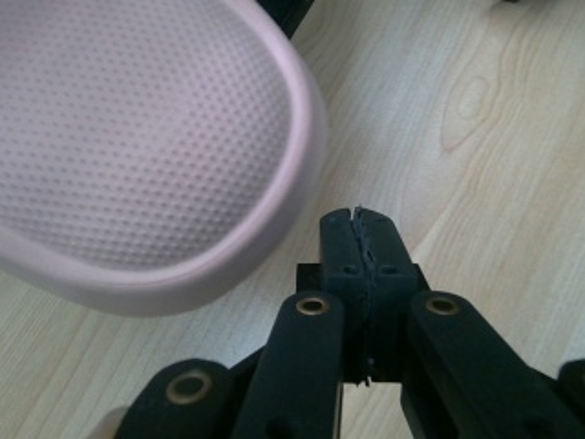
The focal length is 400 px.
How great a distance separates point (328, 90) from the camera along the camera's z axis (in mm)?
214

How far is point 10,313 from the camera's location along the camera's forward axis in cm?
22.1

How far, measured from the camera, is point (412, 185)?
190 mm

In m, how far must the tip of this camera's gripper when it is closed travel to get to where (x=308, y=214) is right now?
0.087

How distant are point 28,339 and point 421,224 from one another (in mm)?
211

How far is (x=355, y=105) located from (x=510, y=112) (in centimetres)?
7.7

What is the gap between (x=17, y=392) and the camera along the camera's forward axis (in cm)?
20.8

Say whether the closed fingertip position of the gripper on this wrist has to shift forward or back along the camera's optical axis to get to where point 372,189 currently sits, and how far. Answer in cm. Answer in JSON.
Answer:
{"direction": "forward", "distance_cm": 8.1}

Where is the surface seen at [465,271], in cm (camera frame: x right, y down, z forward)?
(7.8, 2.3, 17.5)

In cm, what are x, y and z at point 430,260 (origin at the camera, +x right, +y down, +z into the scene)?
(6.3, 1.9, 17.9)

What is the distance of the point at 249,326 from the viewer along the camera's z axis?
190 millimetres

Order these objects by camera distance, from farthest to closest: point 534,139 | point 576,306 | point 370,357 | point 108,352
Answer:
1. point 108,352
2. point 534,139
3. point 576,306
4. point 370,357

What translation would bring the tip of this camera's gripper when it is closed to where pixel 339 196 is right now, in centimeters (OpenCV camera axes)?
(0.8, -1.9, 8.4)

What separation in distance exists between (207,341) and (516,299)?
143 mm

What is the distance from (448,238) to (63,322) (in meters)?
0.200

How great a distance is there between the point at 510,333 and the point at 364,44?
0.163m

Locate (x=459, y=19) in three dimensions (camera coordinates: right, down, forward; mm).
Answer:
(90, -108, 208)

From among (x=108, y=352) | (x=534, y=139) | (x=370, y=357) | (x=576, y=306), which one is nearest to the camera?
(x=370, y=357)

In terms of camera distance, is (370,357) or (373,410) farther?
(373,410)

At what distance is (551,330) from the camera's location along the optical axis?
0.530 feet

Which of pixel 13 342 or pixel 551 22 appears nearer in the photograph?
pixel 551 22

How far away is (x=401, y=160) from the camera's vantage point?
0.639 feet

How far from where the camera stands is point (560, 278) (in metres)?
0.165

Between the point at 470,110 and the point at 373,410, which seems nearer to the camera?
the point at 373,410

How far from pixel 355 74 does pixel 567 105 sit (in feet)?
0.345

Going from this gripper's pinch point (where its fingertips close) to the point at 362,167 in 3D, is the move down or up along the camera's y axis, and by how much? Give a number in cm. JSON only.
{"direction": "up", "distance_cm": 3.4}

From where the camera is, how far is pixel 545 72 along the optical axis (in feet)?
0.623
